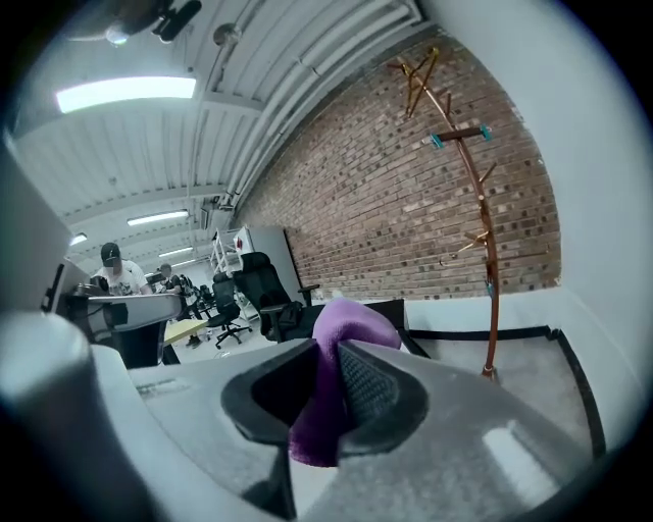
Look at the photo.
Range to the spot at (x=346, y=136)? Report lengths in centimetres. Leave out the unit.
114.7
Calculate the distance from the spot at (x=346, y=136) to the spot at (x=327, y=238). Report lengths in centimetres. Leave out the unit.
101.5
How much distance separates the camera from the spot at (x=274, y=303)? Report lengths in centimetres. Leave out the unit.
136.4
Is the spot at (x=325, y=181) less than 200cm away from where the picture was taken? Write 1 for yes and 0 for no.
1
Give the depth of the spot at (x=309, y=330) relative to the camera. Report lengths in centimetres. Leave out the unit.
105.3
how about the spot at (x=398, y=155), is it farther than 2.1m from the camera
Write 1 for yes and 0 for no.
0
